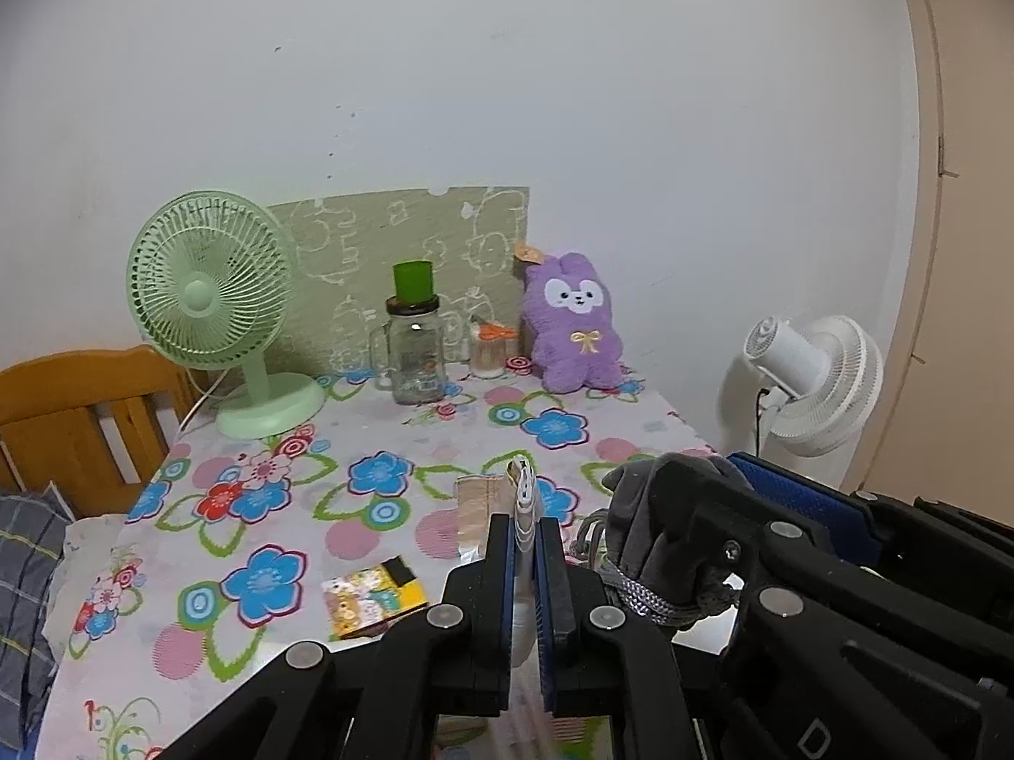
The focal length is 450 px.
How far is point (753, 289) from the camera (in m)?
0.801
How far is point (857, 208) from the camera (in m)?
0.752
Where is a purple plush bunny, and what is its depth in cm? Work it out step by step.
Location: (576, 328)
Edge pixels: (528, 334), (612, 316)
Span in pixels = √((612 − 528)² + (334 − 316)²) = 86 px
Actual span ≈ 12.8 cm
Distance from the camera = focal length × actual span ÷ span in pixels = 450 × 12.8 ÷ 86 = 67.0 cm
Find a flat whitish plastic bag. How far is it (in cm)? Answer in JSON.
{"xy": [524, 489], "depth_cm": 12.4}
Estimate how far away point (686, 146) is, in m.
0.638
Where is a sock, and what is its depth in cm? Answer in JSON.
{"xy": [650, 521], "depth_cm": 11.4}
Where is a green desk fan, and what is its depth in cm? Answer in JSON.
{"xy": [209, 290], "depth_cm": 38.2}
